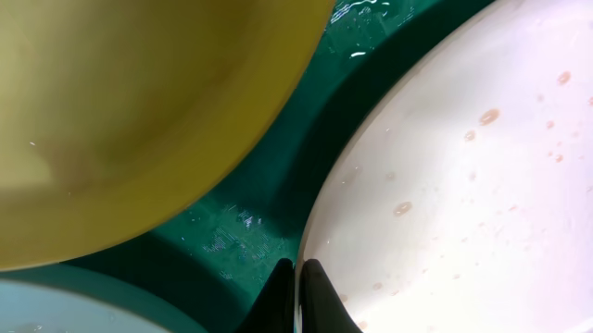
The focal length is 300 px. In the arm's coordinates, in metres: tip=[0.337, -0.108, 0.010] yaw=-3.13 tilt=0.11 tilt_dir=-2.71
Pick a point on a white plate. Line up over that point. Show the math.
White plate: pixel (464, 260)
Going straight down, the gripper lands at: (291, 243)
Error right in the picture ≈ 0.068 m
Error up in the picture ≈ -0.010 m
Picture right, in the arm's axes = (cos(yaw), sin(yaw)) = (cos(-3.13), sin(-3.13)) = (-1.000, -0.012)
Picture up, in the arm's axes = (-sin(yaw), cos(yaw)) = (0.012, -1.000)
Move = error right × picture right + error up × picture up = 0.068 × (-1.000, -0.012) + (-0.010) × (0.012, -1.000) = (-0.068, 0.009) m
New position = tip + move = (0.337, -0.108) + (-0.068, 0.009) = (0.269, -0.099) m
Distance to move = √((-0.068)² + 0.009²) = 0.069 m
Lined up already (within 0.02 m)? 0.069 ≥ 0.02, so no
